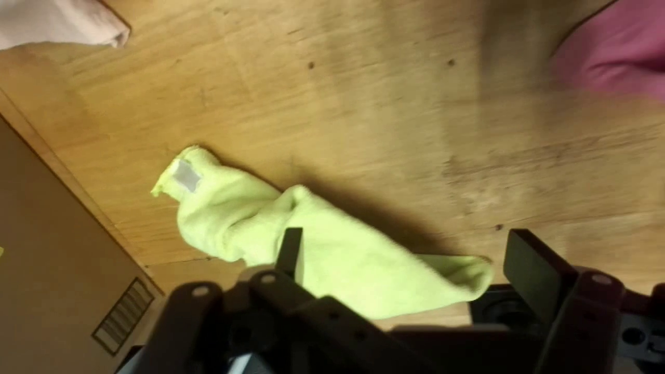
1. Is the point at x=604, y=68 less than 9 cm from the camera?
No
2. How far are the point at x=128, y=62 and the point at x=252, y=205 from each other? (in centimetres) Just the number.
14.2
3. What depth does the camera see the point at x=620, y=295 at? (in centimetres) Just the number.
10.8
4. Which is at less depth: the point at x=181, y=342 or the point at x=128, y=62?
point at x=181, y=342
